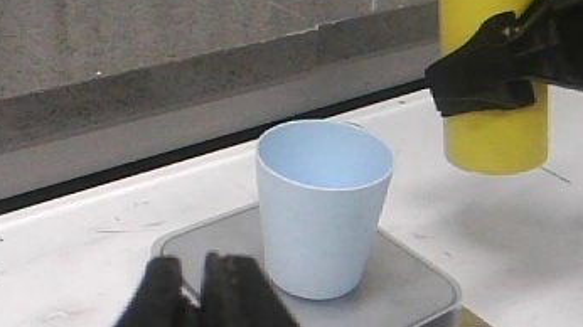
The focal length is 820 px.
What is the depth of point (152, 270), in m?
0.12
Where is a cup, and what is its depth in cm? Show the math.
Pixel: (324, 169)
Endpoints: (325, 120), (325, 299)
Size in pixels = 299 - 120 = 179 px
Actual size ≈ 10.2 cm
Distance from the camera = focal length · actual size / size in pixels = 820 · 10.2 / 179 = 46.7 cm
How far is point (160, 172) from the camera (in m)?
0.67
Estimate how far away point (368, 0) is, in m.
0.76
